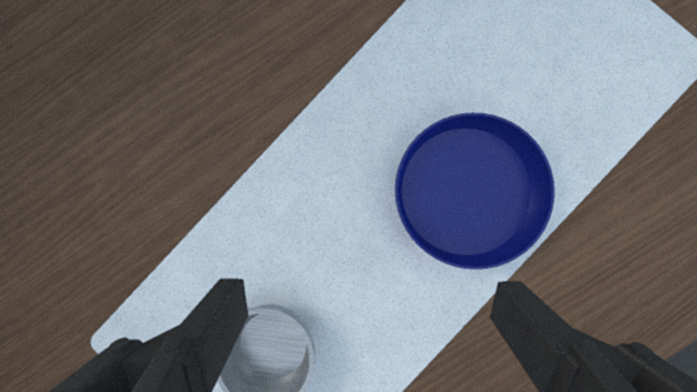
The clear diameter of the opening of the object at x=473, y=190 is 0.120 m.
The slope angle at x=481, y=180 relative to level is 0 degrees.
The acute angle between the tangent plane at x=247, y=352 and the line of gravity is 89 degrees.
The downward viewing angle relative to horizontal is 87 degrees.
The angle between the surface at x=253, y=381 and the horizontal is 61 degrees.
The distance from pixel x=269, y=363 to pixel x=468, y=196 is 0.223 m.
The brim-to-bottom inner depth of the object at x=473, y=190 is 0.016 m.
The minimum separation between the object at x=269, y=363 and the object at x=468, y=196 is 0.109 m.
